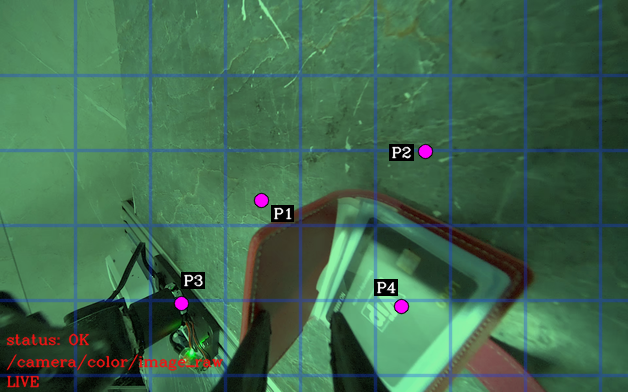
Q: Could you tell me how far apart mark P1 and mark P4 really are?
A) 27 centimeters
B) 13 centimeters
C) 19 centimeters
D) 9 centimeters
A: B
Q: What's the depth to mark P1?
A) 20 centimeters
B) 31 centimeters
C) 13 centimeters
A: A
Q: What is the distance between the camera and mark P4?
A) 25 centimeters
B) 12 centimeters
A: B
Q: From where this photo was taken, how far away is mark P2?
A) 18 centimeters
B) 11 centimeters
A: B
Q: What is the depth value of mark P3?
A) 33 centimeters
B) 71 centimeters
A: A
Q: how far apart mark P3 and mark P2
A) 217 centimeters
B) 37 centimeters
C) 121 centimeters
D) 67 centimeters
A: B
